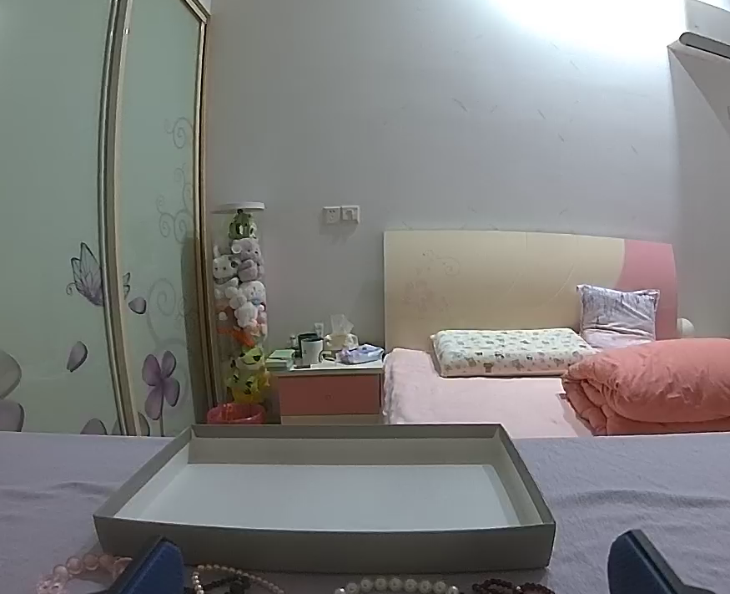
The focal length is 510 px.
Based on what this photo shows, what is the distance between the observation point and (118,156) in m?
1.577

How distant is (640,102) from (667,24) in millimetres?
599

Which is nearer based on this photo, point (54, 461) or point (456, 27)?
point (54, 461)

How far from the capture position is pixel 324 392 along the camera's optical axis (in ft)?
6.983

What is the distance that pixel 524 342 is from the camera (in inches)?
81.96

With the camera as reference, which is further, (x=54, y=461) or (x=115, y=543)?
(x=54, y=461)

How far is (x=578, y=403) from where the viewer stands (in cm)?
150.8

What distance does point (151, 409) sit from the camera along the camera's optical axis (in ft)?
5.977

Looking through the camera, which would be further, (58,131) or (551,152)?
(551,152)

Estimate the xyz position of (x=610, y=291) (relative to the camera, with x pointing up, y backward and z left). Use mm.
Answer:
(63, -2226, -1145)

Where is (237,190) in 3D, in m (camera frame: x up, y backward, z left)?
(0.535, -2.443, 0.623)

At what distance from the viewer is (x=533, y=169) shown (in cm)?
236.1

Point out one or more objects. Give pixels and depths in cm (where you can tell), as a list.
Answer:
- pink bead bracelet [67,588]
- empty grey tray [318,542]: 29.5 cm

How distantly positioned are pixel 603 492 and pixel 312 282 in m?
2.131

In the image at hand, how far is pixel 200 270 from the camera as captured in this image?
7.818 ft

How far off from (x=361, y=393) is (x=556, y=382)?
795mm

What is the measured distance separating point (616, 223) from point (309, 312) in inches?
62.70

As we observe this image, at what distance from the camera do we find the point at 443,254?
2.353 meters
